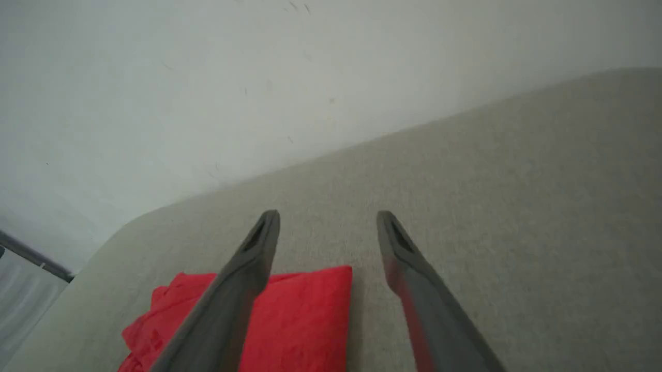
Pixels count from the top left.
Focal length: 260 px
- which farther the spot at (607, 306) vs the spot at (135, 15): spot at (135, 15)
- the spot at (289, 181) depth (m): 0.404
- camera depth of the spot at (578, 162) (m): 0.220
